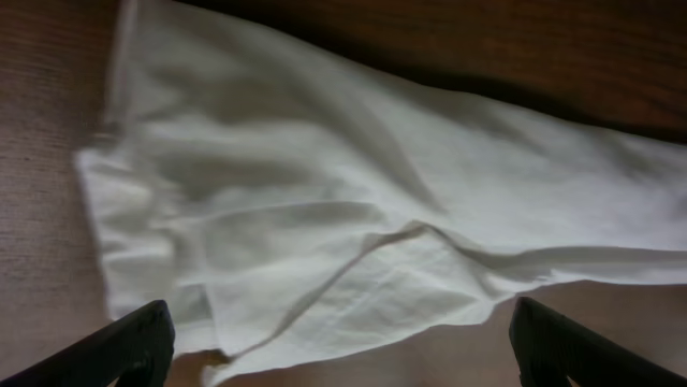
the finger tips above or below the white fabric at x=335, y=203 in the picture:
below
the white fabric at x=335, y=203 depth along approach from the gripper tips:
2.8 inches
